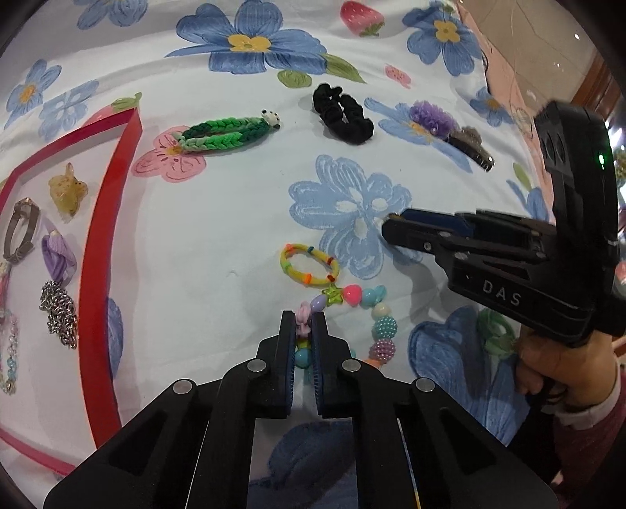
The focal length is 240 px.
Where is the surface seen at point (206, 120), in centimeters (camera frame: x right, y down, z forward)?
(-9.1, -13.1, 19.1)

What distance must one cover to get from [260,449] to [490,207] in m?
0.33

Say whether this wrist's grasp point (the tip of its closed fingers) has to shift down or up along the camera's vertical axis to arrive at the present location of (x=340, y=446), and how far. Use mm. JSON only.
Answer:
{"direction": "down", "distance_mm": 46}

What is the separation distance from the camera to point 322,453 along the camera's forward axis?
0.252ft

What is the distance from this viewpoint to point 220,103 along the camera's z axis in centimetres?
20.4

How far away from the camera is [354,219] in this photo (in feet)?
0.56

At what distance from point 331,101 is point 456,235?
17.8 centimetres

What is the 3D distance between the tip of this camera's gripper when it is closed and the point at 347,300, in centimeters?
2.9

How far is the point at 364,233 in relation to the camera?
0.17 m

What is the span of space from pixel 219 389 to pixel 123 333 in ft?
0.27

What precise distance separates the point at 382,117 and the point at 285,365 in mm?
300

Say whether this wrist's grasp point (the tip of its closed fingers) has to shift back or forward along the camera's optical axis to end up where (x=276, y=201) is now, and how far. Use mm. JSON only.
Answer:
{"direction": "forward", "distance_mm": 31}

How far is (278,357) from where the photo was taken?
8.4 centimetres

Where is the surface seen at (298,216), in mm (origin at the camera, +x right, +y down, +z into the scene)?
(-2, -28, 160)

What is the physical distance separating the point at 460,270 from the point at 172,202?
17.6 centimetres

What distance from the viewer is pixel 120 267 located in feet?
0.39

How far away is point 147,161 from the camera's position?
161mm

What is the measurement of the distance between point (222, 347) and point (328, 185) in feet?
0.45

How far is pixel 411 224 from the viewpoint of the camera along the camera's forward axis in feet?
0.47

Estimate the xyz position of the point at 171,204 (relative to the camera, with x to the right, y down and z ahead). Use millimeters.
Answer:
(-89, -36, 146)

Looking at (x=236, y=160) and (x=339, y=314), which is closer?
(x=339, y=314)

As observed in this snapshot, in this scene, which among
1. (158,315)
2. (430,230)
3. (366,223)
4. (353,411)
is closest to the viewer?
(353,411)

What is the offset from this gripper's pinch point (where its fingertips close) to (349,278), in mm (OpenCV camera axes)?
(29, -22, 14)

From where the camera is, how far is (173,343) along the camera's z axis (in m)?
0.11

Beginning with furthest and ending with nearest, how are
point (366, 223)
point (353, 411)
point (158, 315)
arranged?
point (366, 223) > point (158, 315) > point (353, 411)

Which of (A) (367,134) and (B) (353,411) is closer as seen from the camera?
(B) (353,411)
